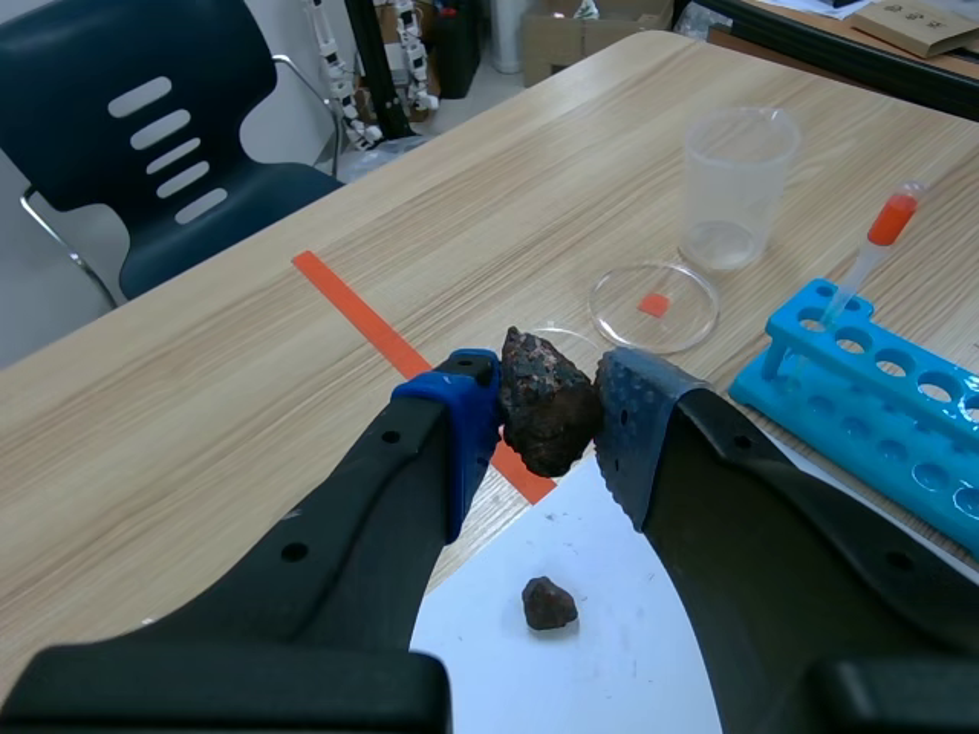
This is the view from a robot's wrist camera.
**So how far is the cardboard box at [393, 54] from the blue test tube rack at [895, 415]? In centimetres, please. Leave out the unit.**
206.4

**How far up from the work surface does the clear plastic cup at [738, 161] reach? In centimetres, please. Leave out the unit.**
9.0

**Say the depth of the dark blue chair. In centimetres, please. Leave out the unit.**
95.8

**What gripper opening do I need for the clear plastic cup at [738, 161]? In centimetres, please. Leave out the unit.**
6.5

